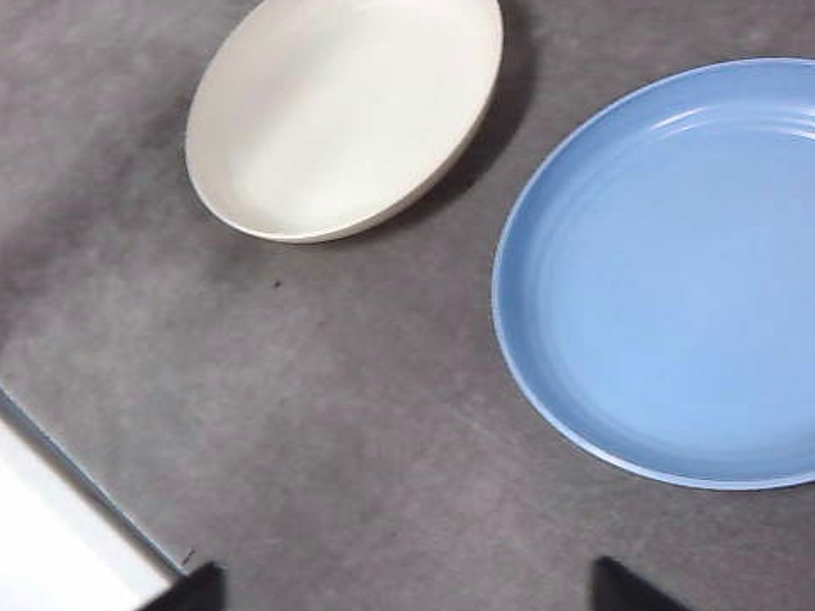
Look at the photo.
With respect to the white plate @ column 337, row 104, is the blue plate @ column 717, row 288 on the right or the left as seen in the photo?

right

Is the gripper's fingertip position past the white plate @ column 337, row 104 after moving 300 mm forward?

No.

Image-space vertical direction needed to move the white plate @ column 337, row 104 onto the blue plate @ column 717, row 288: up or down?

down

